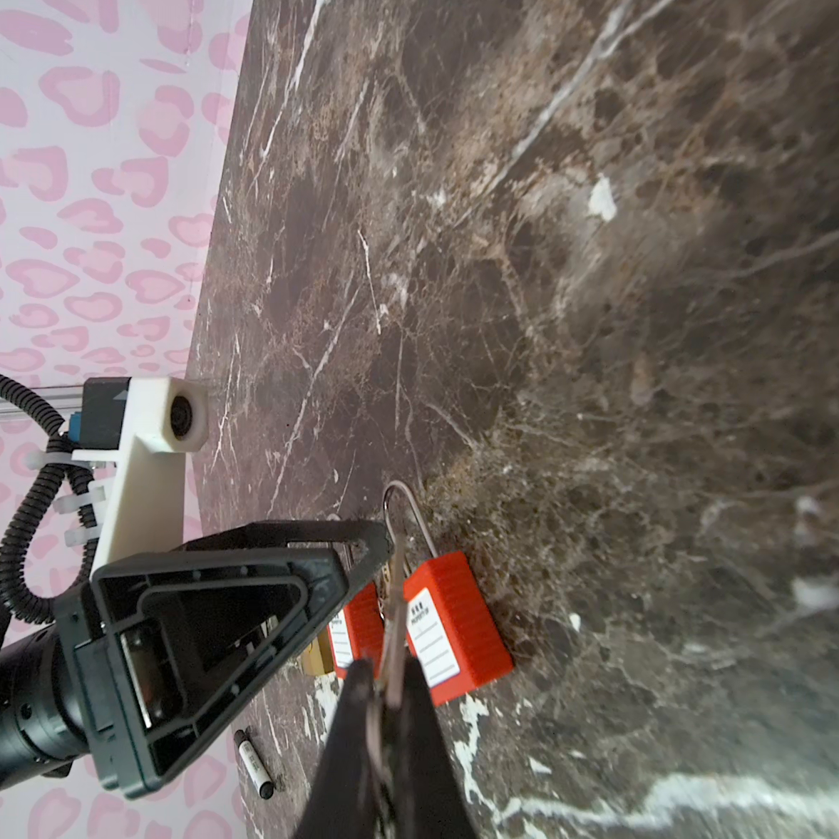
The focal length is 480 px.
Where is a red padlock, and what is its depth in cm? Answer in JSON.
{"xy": [452, 632], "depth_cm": 17.9}
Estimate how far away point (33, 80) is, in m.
0.42
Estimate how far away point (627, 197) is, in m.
0.13
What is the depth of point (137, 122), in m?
0.48
